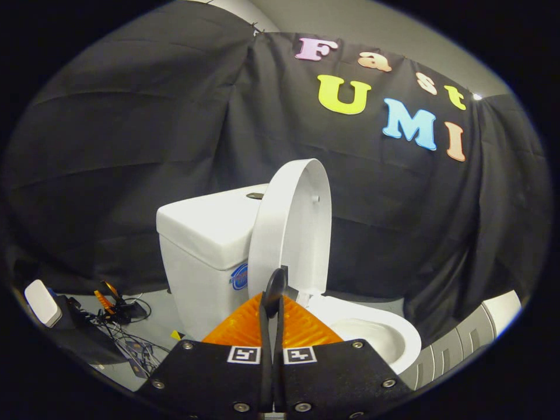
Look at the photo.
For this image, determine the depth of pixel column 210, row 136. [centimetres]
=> about 102.1 centimeters
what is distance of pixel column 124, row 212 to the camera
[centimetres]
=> about 78.7 centimeters
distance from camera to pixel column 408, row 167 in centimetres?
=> about 86.7 centimeters
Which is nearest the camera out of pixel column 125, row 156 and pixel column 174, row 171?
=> pixel column 125, row 156
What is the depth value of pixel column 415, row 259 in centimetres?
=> about 95.6 centimeters
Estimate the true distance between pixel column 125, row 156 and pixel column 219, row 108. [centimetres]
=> about 65.8 centimeters
